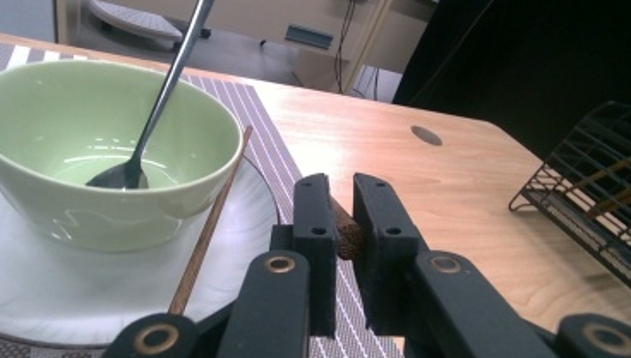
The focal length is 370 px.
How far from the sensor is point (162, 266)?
200 mm

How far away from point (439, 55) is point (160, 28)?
1.288 meters

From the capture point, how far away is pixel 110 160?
8.91 inches

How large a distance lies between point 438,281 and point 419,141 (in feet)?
1.507

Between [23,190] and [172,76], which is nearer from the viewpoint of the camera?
[23,190]

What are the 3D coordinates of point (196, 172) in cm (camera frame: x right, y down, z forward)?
(-7.6, -0.4, 23.5)

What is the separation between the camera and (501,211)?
42.9cm

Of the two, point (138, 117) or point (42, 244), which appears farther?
point (138, 117)

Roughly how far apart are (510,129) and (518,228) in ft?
4.077

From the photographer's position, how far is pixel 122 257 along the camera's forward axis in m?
0.194

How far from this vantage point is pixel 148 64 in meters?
0.396

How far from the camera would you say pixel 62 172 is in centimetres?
20.6

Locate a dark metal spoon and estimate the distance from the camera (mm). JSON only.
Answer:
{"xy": [163, 89], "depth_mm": 223}

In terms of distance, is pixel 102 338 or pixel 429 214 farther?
pixel 429 214

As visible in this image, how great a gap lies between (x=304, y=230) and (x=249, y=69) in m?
2.101

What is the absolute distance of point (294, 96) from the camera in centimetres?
46.9

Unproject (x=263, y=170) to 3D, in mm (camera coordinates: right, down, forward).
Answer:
(-45, -7, 320)

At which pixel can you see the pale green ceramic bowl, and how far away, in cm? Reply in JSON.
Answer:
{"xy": [102, 148], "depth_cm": 22.4}

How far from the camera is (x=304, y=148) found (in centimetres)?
37.8
